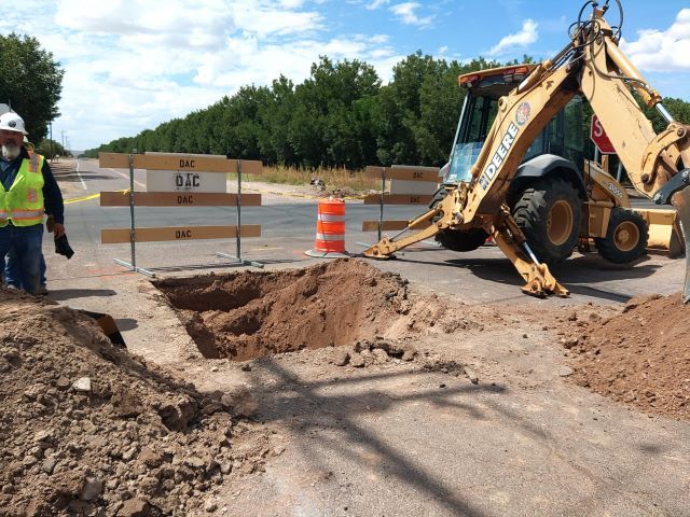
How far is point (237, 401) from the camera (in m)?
3.89
